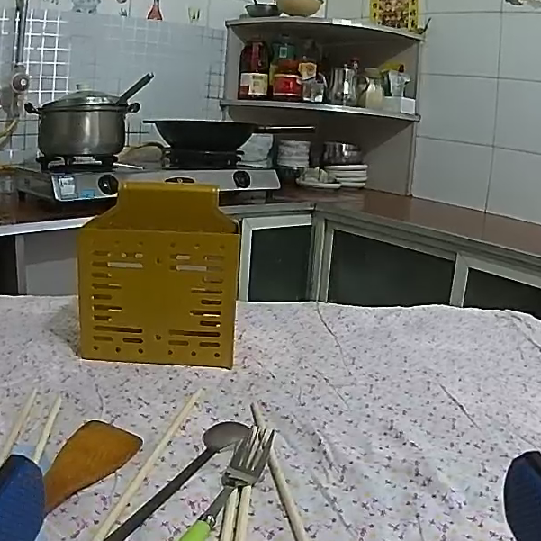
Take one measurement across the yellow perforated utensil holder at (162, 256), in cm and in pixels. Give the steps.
True size ~ 14.8 cm
Edges: (79, 270), (238, 277)
Size in the image = sqrt((238 - 79)**2 + (277 - 270)**2) = 159 px
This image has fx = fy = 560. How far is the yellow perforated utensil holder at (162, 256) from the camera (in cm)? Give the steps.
Depth = focal length * true size / size in the image = 560 * 14.8 / 159 = 52.1 cm
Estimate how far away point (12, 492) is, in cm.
9.3
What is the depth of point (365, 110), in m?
1.864
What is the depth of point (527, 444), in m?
0.405
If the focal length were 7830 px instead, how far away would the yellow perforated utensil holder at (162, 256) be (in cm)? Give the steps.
Depth = focal length * true size / size in the image = 7830 * 14.8 / 159 = 728.8 cm
